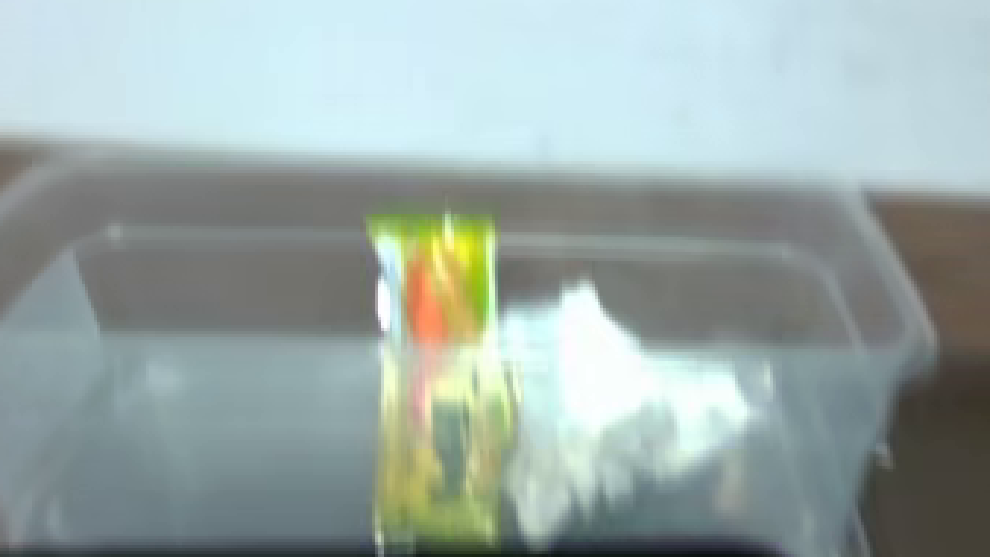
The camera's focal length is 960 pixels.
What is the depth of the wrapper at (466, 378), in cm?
27.5
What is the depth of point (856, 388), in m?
0.280
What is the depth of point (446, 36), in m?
0.590
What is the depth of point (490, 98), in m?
0.609
